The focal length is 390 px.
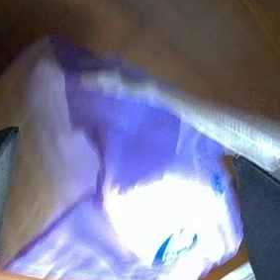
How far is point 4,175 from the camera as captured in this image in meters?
0.092

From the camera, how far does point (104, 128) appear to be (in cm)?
13.2

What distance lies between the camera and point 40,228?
0.134m

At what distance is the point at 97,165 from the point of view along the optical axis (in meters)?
0.135

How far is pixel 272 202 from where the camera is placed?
0.326 ft

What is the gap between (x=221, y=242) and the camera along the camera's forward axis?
7.02 inches

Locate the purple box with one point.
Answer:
(126, 182)

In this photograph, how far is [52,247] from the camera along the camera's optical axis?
0.137 meters

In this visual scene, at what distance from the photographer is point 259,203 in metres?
0.107

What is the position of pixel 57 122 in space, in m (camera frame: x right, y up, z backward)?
(-0.028, 0.006, -0.131)
